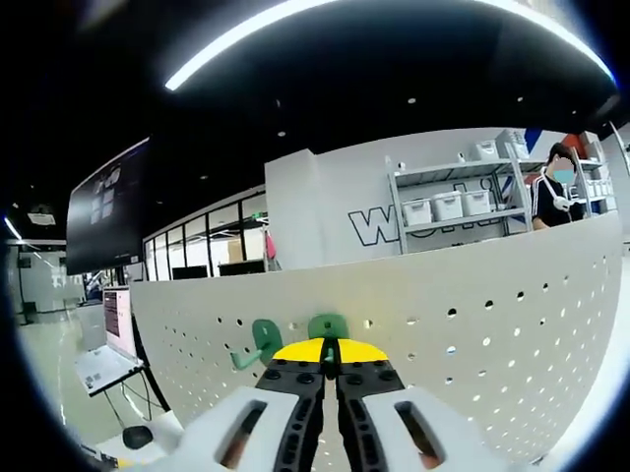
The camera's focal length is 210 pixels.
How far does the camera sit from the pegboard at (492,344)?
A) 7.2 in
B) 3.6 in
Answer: B) 3.6 in
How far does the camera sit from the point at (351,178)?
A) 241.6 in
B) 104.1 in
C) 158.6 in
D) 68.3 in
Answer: B) 104.1 in
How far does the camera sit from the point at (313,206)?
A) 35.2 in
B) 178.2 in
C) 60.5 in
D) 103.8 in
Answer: D) 103.8 in
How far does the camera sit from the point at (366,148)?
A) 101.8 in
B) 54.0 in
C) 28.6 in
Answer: A) 101.8 in
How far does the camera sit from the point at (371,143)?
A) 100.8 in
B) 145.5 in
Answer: A) 100.8 in
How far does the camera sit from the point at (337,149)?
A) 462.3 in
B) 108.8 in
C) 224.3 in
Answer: B) 108.8 in
